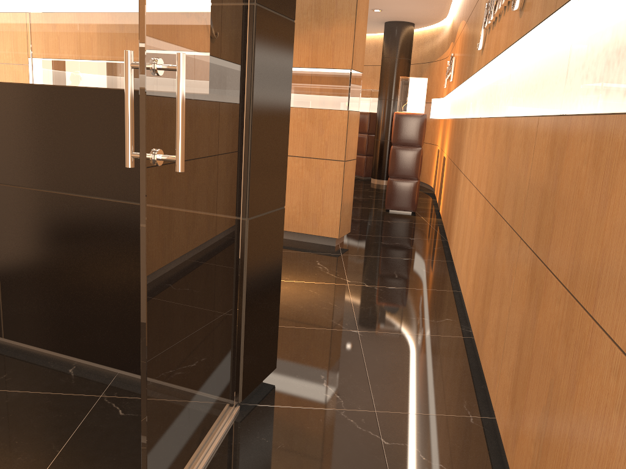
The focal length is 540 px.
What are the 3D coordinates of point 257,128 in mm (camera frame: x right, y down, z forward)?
(-236, -453, 2317)

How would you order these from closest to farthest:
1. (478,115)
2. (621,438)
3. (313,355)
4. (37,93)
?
(621,438)
(37,93)
(313,355)
(478,115)

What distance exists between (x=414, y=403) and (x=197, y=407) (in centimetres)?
119

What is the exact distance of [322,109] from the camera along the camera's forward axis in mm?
5622

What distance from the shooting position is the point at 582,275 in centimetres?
150

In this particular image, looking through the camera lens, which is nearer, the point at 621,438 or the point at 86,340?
the point at 621,438

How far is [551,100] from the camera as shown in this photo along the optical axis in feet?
6.78

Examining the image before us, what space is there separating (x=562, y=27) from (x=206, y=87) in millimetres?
1327

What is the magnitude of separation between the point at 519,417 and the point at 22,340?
2.57 metres

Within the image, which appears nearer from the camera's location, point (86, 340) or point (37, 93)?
point (37, 93)

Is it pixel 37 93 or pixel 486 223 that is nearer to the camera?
pixel 37 93

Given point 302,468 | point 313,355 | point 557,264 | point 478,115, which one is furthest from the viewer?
point 478,115

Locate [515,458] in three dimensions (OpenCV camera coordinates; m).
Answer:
(0.76, 0.84, 2.02)

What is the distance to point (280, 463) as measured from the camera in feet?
7.25

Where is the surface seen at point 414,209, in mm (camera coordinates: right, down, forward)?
(1531, -384, 8202)

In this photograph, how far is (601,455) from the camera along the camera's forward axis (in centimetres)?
124

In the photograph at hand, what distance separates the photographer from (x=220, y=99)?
1.95 metres

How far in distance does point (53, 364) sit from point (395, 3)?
27.4 ft

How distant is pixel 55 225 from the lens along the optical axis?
2755 mm

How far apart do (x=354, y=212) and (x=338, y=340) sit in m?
4.76

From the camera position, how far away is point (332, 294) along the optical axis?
14.2 ft

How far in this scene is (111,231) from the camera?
104 inches

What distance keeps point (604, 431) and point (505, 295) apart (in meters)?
1.31
